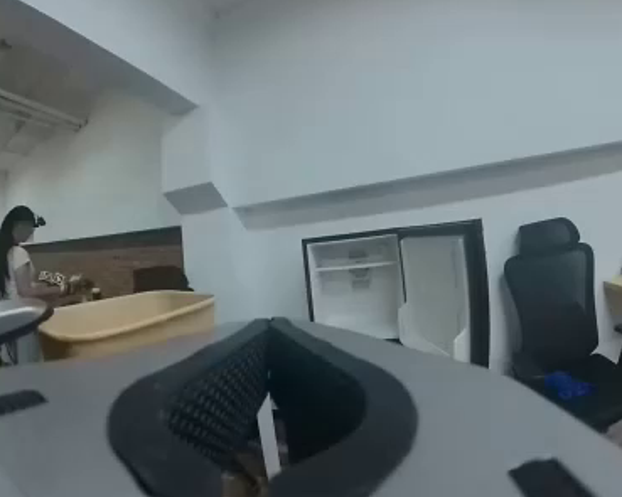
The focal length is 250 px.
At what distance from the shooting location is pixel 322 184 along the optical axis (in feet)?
4.428

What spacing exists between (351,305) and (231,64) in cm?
174.1

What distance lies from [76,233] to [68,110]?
1505mm

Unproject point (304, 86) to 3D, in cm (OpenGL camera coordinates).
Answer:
(-1.9, 95.8, -132.2)

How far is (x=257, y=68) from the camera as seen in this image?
4.545 feet

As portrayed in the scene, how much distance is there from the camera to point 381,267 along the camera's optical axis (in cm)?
123.9

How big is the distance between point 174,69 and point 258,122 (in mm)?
609

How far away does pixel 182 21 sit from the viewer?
3.640ft

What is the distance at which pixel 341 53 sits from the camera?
1249mm

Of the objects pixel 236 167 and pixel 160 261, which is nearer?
pixel 236 167

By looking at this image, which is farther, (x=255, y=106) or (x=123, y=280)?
(x=123, y=280)

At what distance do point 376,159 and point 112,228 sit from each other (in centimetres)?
223.5

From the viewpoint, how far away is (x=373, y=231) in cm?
104.0

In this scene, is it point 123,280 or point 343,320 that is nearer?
point 343,320

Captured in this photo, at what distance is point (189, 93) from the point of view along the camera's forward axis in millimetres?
1244

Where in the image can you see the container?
[123,317]

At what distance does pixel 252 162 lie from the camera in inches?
56.77

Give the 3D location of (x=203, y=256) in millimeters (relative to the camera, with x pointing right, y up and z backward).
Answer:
(-690, -69, -1551)
